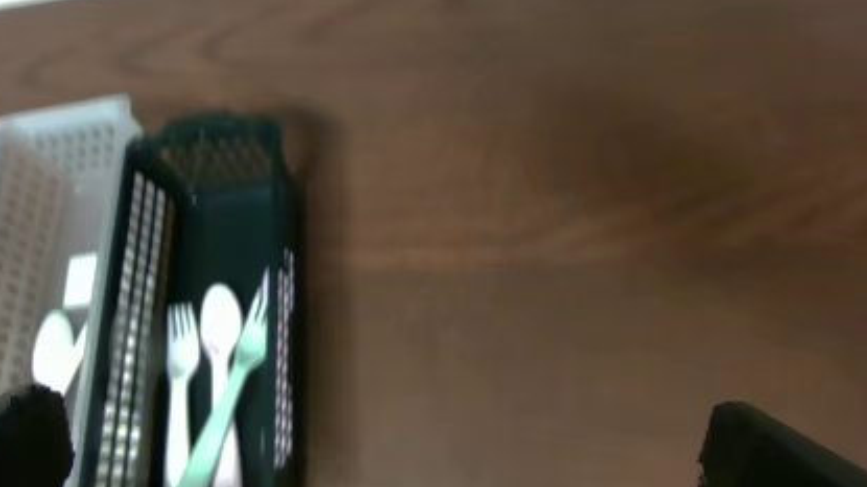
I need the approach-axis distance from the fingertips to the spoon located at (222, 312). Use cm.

~36.2cm

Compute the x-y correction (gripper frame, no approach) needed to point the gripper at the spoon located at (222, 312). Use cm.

12.3cm to the left, 22.4cm down

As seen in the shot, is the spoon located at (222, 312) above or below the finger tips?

above

